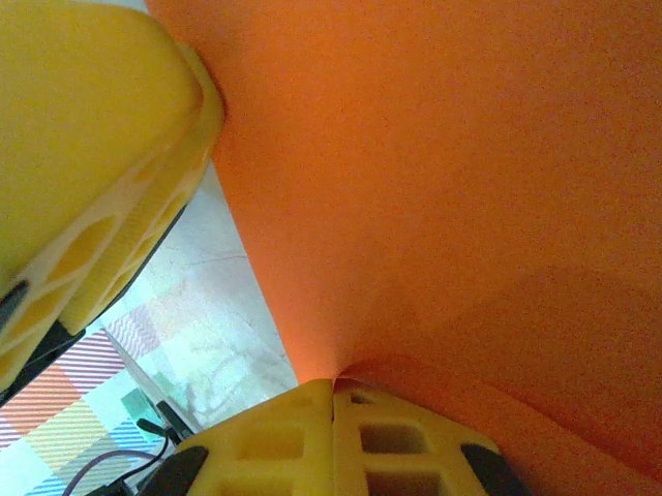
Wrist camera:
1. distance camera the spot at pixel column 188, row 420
approx. 39.4 cm
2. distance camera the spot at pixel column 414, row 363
approx. 7.2 cm
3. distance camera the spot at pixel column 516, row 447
approx. 6.2 cm
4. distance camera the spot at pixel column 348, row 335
approx. 8.4 cm
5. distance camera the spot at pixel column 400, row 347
approx. 7.3 cm
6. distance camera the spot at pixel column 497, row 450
approx. 6.1 cm
